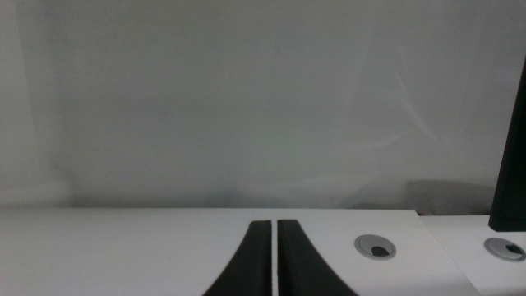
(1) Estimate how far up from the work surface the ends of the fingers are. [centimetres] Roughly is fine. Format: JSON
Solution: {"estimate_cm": 24}
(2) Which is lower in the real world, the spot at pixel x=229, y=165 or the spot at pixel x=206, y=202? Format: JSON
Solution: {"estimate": "spot at pixel x=206, y=202"}
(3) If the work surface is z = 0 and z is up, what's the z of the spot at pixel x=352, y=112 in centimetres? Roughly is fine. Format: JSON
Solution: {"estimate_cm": 16}
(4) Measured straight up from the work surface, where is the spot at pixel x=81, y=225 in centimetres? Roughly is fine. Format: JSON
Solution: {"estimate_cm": 0}
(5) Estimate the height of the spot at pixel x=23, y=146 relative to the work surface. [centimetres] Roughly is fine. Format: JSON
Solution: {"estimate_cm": 10}
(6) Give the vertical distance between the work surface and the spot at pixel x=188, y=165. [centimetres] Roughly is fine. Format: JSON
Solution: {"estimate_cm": 7}
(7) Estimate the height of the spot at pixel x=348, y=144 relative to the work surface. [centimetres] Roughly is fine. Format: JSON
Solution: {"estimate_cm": 11}
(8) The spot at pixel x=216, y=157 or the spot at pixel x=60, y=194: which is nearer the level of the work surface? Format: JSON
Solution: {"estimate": "spot at pixel x=60, y=194"}
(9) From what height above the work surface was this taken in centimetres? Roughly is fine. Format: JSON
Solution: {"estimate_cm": 31}
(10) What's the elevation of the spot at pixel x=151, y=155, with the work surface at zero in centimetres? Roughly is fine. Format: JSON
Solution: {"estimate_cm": 9}
